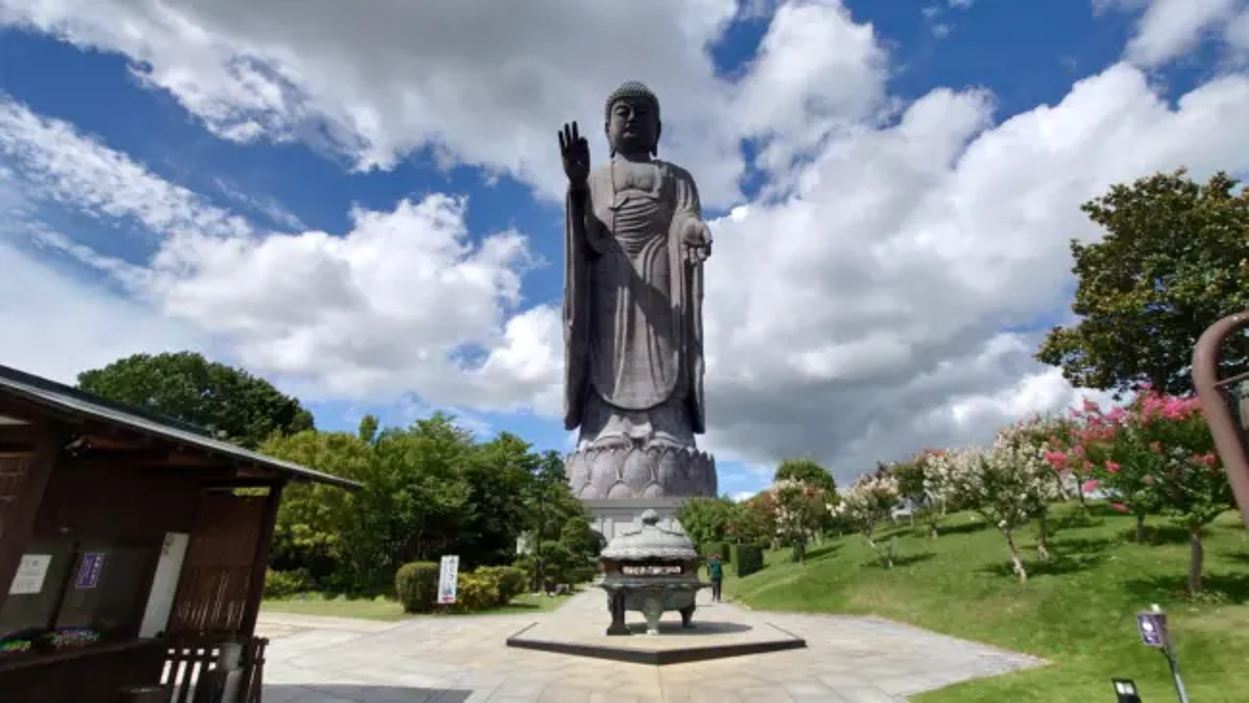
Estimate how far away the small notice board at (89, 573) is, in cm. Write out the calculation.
Edge pixels: (94, 551), (84, 590)
Real span ≈ 33.8 cm
Span in pixels = √((94 − 84)² + (590 − 551)²) = 40 px
Focal length ≈ 690 px
Depth = focal length × real span / span in pixels = 690 × 33.8 / 40 = 583.0 cm
